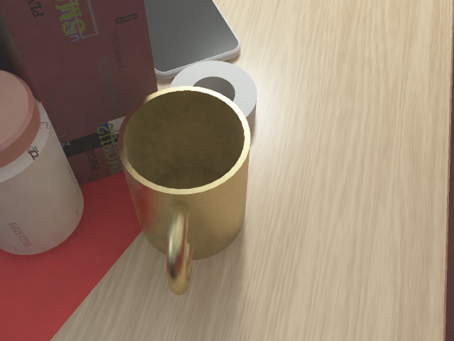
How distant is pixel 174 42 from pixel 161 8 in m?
0.04

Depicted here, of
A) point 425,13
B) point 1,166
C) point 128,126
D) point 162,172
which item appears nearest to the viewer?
point 1,166

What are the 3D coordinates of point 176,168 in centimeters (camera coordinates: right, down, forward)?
(-3.5, -0.1, 36.8)

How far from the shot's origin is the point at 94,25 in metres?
0.26

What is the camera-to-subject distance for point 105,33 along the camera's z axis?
0.27m

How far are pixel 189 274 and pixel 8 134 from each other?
4.79 inches

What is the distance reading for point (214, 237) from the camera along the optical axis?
1.041 ft

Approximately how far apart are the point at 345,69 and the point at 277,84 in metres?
0.06

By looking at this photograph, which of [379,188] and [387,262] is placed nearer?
[387,262]

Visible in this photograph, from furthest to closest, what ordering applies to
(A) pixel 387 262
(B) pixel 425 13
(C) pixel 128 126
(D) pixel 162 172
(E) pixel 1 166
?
(B) pixel 425 13 → (D) pixel 162 172 → (A) pixel 387 262 → (C) pixel 128 126 → (E) pixel 1 166

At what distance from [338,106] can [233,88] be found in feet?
0.27

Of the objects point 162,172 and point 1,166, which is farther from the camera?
point 162,172

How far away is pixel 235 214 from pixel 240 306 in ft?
0.18

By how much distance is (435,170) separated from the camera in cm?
37.4

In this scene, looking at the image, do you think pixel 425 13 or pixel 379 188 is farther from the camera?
pixel 425 13

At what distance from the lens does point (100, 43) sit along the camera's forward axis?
0.894 ft

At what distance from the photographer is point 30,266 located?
33.4 centimetres

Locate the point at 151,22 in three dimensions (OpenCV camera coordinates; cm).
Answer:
(-6.2, -12.0, 43.9)

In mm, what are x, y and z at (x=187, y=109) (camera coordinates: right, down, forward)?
(-23, -36, 317)

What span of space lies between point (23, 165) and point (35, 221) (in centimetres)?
4.8

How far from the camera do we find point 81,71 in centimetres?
28.3

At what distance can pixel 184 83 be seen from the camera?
38.9cm

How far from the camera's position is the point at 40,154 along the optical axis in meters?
0.27
